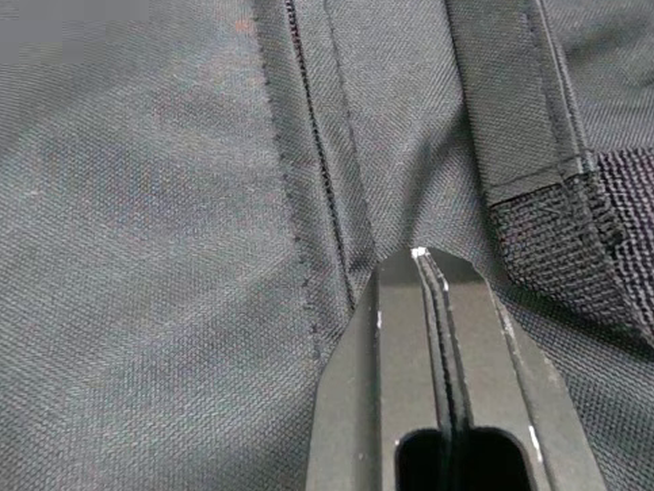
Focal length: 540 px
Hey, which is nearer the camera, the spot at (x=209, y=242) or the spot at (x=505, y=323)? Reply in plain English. Between the spot at (x=209, y=242) and the spot at (x=505, y=323), the lens is nearest to the spot at (x=505, y=323).
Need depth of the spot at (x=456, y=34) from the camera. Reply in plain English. By my estimate, the spot at (x=456, y=34) is 110 mm from the camera.
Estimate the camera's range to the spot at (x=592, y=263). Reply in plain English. In camera coordinates, the spot at (x=592, y=263) has a depth of 88 mm.
